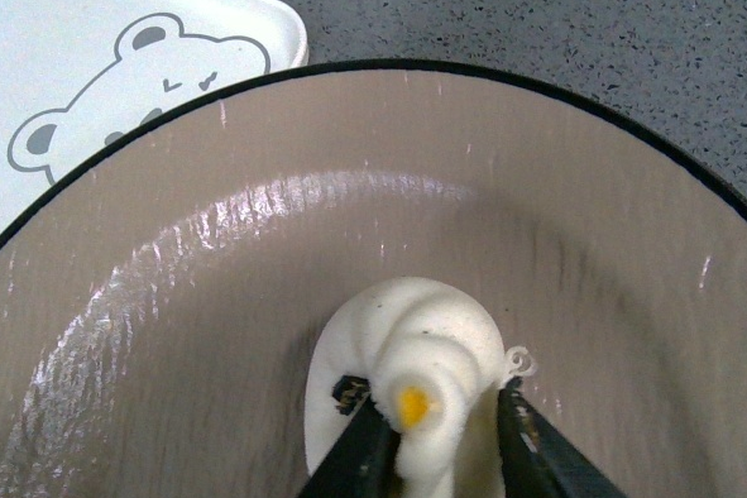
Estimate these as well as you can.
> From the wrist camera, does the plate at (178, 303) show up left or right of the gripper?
left
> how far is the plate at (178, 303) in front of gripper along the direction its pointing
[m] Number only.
0.048
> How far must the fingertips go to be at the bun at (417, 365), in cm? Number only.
2.3
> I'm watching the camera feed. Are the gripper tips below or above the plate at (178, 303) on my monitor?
below
